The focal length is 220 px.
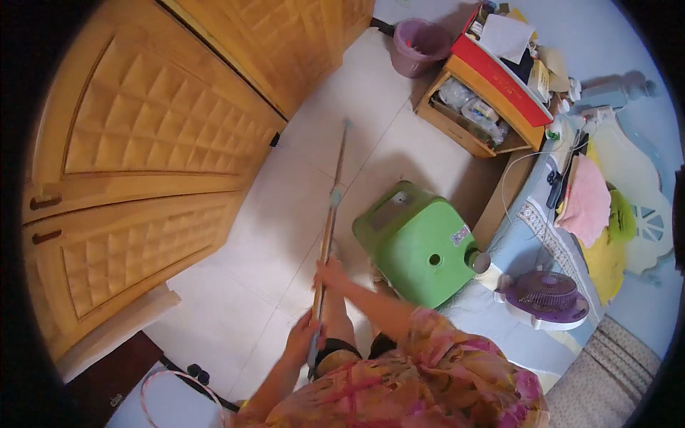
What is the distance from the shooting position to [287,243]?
42.35 inches

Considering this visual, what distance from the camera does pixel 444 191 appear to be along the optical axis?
1068 mm

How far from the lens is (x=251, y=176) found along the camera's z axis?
93.5 centimetres

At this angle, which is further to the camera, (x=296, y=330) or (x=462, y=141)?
(x=462, y=141)

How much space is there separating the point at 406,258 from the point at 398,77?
36.37 inches

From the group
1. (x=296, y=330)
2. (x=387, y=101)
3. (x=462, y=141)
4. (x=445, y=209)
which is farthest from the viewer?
(x=387, y=101)

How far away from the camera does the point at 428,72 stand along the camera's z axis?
849mm

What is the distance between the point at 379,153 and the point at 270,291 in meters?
0.96

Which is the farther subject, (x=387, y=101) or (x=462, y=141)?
(x=387, y=101)

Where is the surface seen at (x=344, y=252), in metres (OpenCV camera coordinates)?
(-0.056, 0.159, 1.063)

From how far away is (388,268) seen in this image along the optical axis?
26.00 inches

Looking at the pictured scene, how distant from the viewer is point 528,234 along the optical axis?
0.60 meters

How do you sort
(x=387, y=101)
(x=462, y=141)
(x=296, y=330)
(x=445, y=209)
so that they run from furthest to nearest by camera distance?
(x=387, y=101), (x=462, y=141), (x=445, y=209), (x=296, y=330)

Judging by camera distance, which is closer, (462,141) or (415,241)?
(415,241)

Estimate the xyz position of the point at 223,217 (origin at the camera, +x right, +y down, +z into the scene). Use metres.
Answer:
(-0.655, -0.014, 0.934)

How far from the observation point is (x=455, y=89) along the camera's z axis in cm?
64.1

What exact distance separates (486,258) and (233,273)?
122.1 centimetres

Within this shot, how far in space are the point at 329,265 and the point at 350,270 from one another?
0.56 m

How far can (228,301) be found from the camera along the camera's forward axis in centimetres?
115.0

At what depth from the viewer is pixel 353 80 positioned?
94.9cm

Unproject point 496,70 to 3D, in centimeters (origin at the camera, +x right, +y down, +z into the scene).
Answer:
(43.4, -46.6, 45.0)

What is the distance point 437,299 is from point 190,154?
884 millimetres

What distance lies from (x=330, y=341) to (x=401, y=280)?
28.8 centimetres
